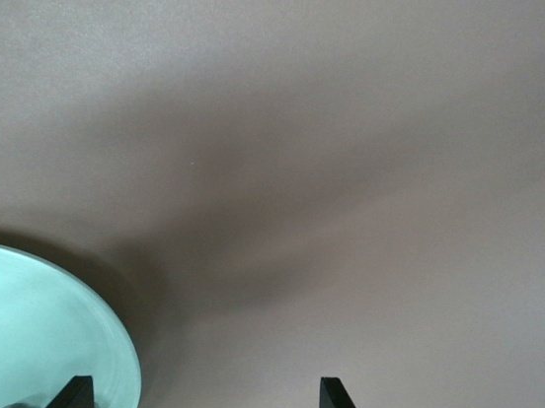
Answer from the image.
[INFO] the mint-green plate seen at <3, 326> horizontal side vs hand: left
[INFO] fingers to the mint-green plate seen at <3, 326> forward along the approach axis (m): 0.078
